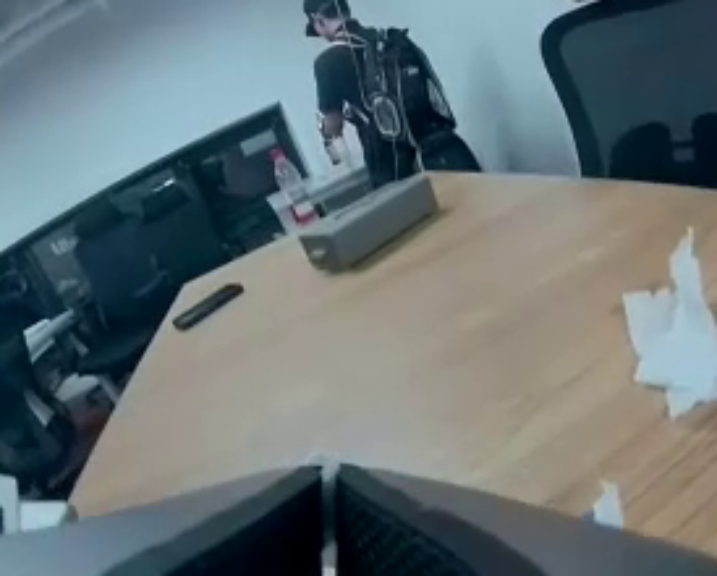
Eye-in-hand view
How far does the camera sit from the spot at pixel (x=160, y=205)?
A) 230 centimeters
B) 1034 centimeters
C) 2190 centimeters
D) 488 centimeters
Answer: A)
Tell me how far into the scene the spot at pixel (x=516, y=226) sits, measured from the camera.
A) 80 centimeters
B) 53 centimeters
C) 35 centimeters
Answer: B)
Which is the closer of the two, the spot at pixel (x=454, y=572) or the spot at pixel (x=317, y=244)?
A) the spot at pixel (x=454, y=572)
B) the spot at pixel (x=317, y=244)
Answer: A)
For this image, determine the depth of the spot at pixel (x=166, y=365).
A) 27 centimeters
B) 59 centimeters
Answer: B)
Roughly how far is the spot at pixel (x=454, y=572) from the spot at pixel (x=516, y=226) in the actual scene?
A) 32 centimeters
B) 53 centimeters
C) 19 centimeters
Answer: B)
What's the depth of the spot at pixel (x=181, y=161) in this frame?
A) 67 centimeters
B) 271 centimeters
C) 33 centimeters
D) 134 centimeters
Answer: B)
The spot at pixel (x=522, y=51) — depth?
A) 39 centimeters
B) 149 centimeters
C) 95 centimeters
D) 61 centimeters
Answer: B)
